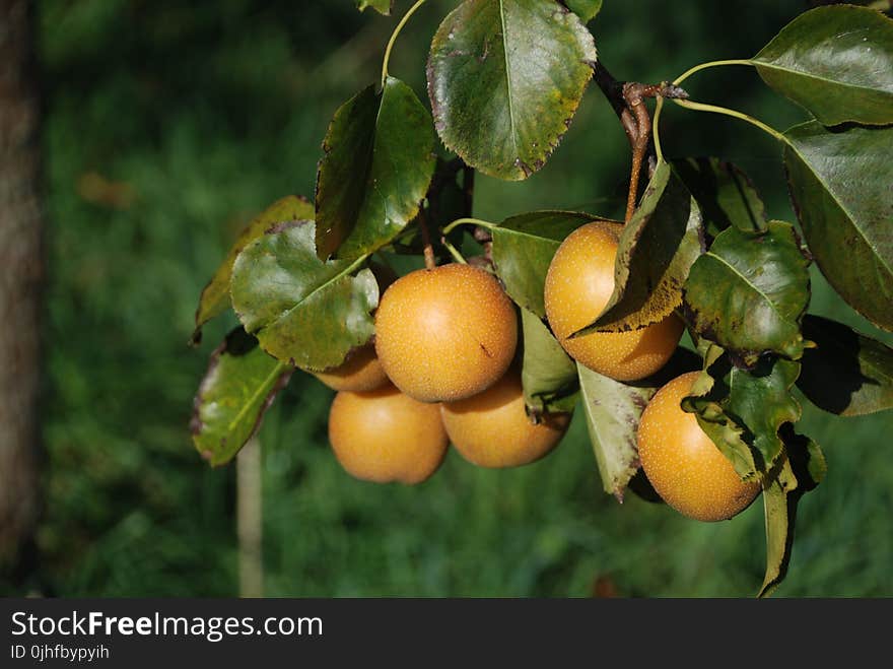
Give the depth of the leaf with brown spots located at (654,256) relative to the camera. Use a full sentence.
The camera is separated from the leaf with brown spots located at (654,256) by 74.3cm.
Could you estimate how far the ripe fruit on branch located at (589,302) is from the camera? Use a full sentence.
The camera depth at the ripe fruit on branch located at (589,302) is 76.6cm.
Let me know the depth of the fruit stem located at (637,140). Use a full sentence.
In camera coordinates, the fruit stem located at (637,140) has a depth of 77.8cm.
How far from the camera would you say the green leaf located at (373,171) is? Use a full sentence.
The distance from the camera to the green leaf located at (373,171) is 80.8cm.
Is the surface at (299,322) more distant from the camera than 60cm? Write 1 for yes and 0 for no.
1
How far back from the lens is the surface at (365,208)? Use a full sentence.
From the viewpoint of this photo, the surface at (365,208) is 80.0cm away.
Judging from the image, how far is the leaf with brown spots located at (654,256) from the ripe fruit on branch located at (589,302)? Use a full sentence.
Measured point to point, the leaf with brown spots located at (654,256) and the ripe fruit on branch located at (589,302) are 4.1cm apart.
